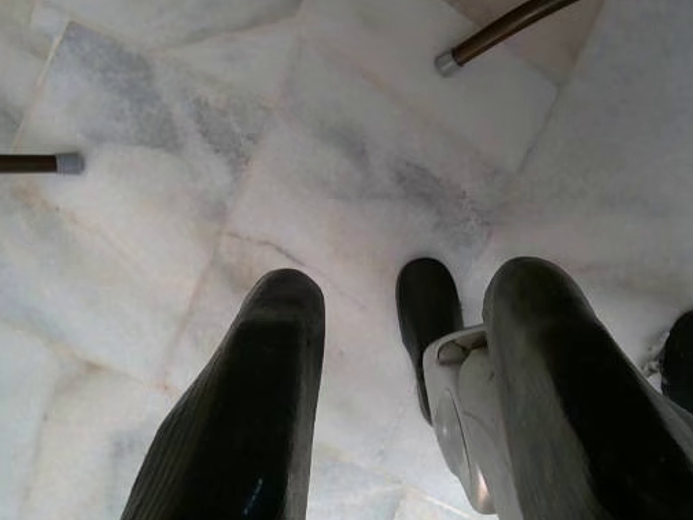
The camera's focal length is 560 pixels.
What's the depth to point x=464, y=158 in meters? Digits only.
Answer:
0.645
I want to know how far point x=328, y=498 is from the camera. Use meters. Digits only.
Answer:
0.665
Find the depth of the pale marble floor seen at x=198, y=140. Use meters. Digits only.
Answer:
0.669
